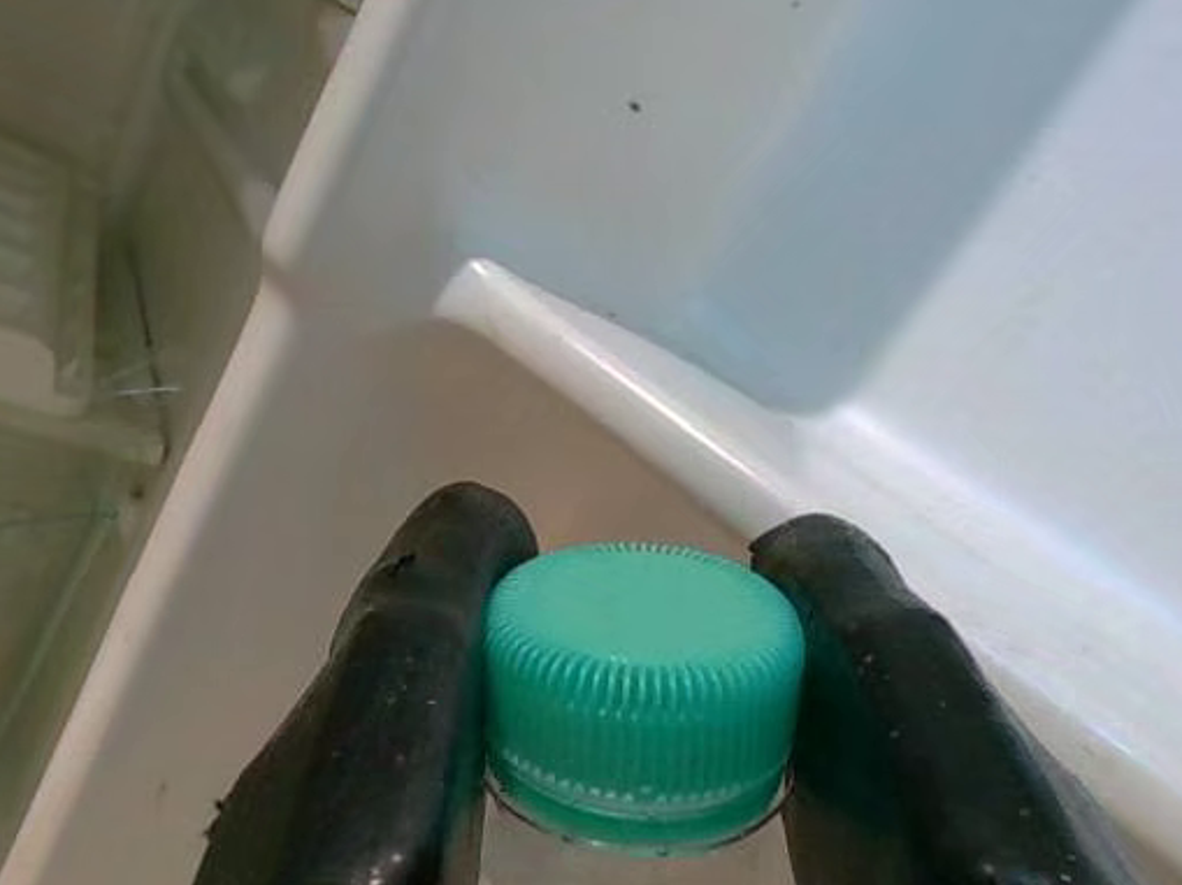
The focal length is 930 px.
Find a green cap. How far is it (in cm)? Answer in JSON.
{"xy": [644, 663], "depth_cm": 7.3}
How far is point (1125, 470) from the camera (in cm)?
14.3
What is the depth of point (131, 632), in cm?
13.5
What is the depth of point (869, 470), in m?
0.156
